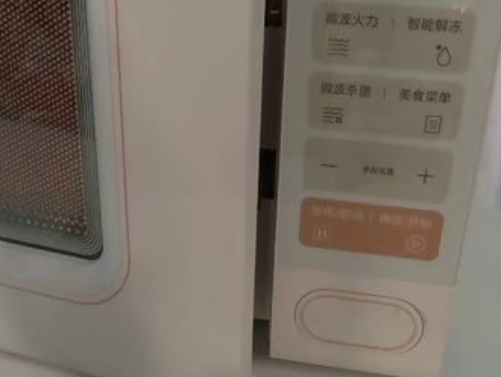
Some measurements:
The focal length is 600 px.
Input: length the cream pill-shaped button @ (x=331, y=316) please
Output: 0.06 metres end to end.
